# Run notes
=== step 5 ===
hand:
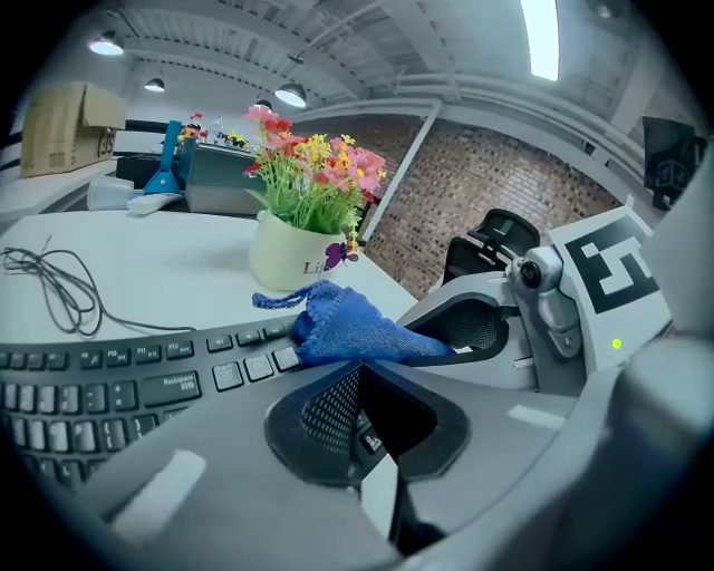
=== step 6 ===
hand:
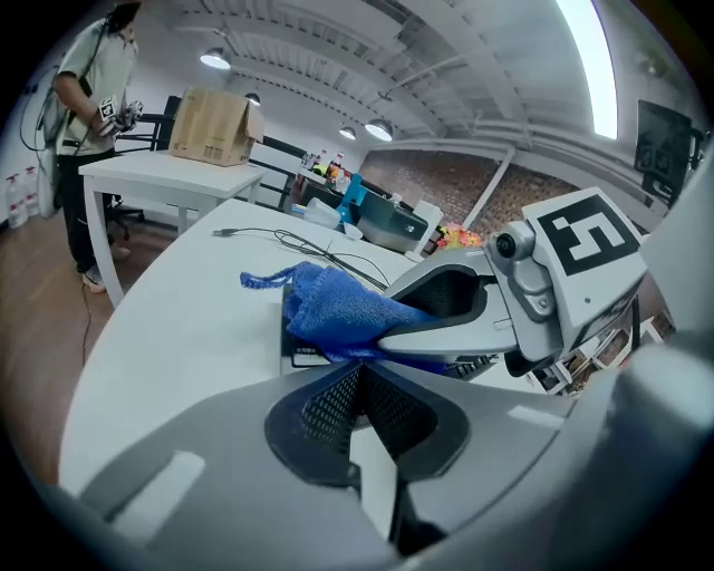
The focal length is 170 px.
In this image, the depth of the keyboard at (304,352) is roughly 0.114 metres.
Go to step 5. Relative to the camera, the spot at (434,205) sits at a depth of 1.782 metres.
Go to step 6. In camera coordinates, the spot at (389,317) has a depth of 0.118 metres.
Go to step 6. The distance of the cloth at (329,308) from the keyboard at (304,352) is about 0.043 metres.
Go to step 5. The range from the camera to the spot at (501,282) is 0.109 metres.
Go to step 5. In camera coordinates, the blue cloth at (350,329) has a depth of 0.101 metres.
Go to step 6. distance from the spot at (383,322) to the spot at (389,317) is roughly 0.007 metres
